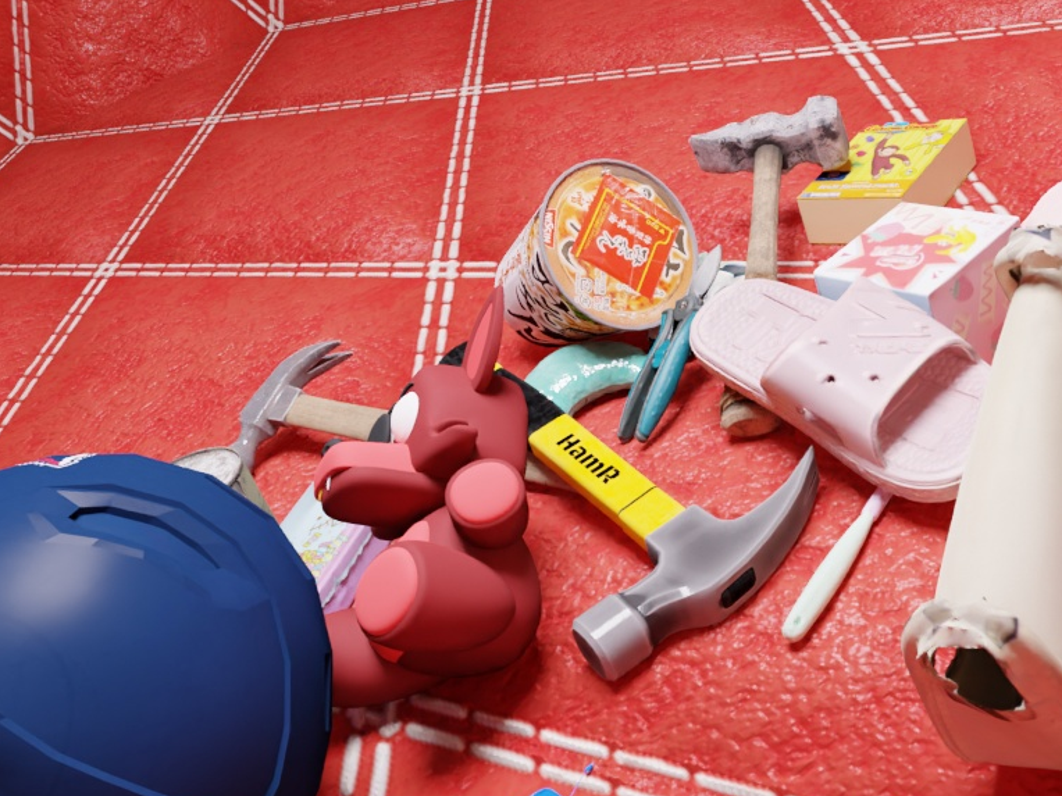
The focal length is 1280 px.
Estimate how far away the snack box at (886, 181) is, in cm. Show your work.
Edges: (798, 208), (971, 140)
Actual size ≈ 14.4 cm
Apparent size = √((971 - 798)² + (208 - 140)²) = 186 px
Depth = focal length · actual size / apparent size = 1280 · 14.4 / 186 = 99.1 cm
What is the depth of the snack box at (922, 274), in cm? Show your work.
Edges: (819, 263), (999, 332)
Actual size ≈ 11.9 cm
Apparent size = √((999 - 819)² + (332 - 263)²) = 193 px
Depth = focal length · actual size / apparent size = 1280 · 11.9 / 193 = 78.9 cm
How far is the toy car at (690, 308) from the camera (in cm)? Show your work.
Edges: (726, 262), (655, 367)
Actual size ≈ 9.2 cm
Apparent size = √((726 - 655)² + (367 - 262)²) = 127 px
Depth = focal length · actual size / apparent size = 1280 · 9.2 / 127 = 92.7 cm
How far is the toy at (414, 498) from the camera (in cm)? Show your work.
Edges: (490, 296), (520, 656)
Actual size ≈ 19.5 cm
Apparent size = √((520 - 490)² + (656 - 296)²) = 361 px
Depth = focal length · actual size / apparent size = 1280 · 19.5 / 361 = 69.1 cm
